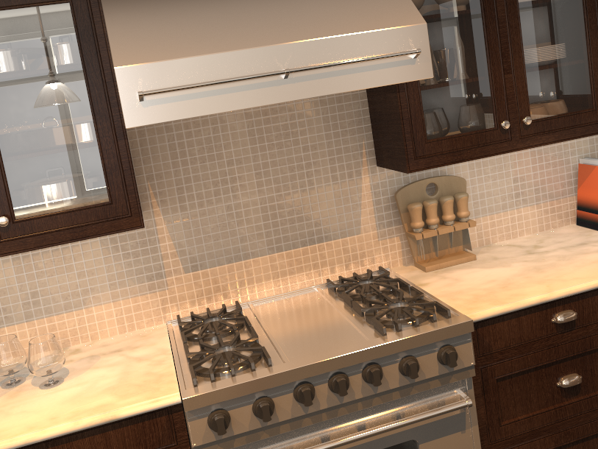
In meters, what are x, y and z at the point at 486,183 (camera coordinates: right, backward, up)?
(0.80, -2.74, 0.17)

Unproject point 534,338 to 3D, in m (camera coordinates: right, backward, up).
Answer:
(0.79, -2.21, -0.38)

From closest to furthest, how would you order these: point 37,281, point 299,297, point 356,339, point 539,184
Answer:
point 356,339
point 37,281
point 299,297
point 539,184

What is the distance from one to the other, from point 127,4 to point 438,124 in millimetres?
1144

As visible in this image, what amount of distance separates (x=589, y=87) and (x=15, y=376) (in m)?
2.32

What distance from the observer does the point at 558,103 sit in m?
2.43

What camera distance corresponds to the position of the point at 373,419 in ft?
6.82

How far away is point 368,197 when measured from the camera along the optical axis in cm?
262

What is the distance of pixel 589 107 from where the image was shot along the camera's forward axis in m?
2.47

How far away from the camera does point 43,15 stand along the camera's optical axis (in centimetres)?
192

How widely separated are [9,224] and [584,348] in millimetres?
1933

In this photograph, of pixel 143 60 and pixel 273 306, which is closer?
pixel 143 60

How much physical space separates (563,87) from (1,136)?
198 centimetres

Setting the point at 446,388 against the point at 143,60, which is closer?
the point at 143,60

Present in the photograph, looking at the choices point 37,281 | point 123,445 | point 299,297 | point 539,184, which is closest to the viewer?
point 123,445

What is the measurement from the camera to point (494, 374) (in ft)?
7.19

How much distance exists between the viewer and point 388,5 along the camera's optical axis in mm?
1960

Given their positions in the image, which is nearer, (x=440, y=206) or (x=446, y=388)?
(x=446, y=388)

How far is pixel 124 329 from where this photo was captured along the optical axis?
245 cm

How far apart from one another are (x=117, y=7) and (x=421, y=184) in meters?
1.34

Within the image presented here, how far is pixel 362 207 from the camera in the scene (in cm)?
261

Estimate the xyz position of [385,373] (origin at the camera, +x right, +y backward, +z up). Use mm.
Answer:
(265, -2024, -451)

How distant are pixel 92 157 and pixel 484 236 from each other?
1645 mm
